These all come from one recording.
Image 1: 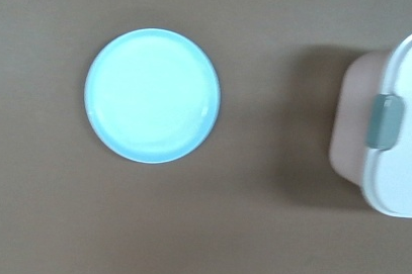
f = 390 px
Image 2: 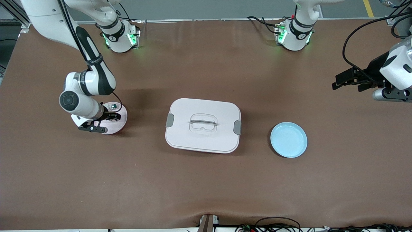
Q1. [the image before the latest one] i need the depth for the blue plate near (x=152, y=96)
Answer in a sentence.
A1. That's 56.5 cm.

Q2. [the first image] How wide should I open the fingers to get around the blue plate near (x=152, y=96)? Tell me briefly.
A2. Maybe 19.1 cm.

